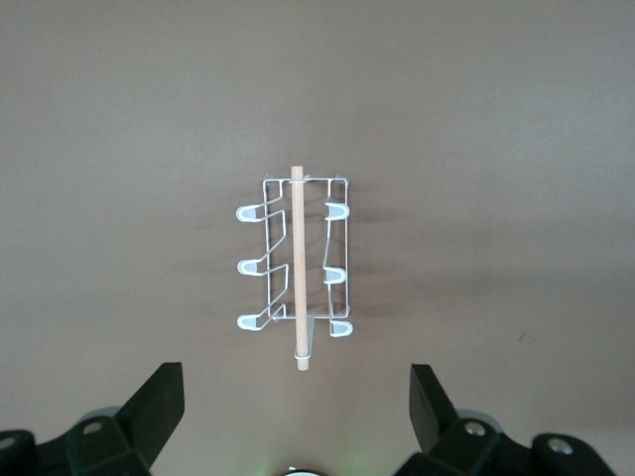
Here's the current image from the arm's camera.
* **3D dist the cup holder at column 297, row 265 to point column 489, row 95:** 0.406 m
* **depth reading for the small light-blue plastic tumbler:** No small light-blue plastic tumbler in this image
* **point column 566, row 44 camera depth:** 0.574 m
